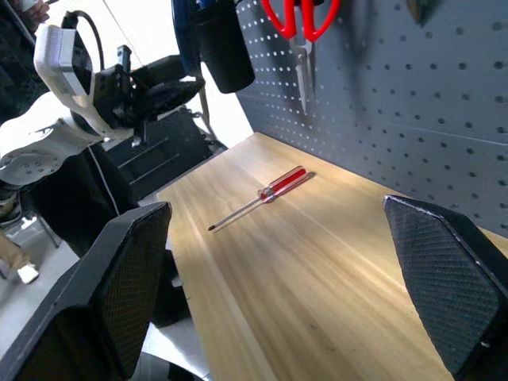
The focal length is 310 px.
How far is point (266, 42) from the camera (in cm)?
47.0
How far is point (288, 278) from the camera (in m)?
0.339
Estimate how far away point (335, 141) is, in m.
0.455
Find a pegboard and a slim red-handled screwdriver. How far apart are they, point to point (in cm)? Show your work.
Pegboard: at (408, 107), depth ≈ 29.6 cm
Slim red-handled screwdriver: at (279, 186), depth ≈ 49.8 cm
Offset in the image plane ≈ 12.7 cm
Depth offset = 49.8 - 29.6 = 20.2 cm
Total distance = √(offset in the image plane² + depth offset²) = √(12.7² + 20.2²) = 23.9 cm
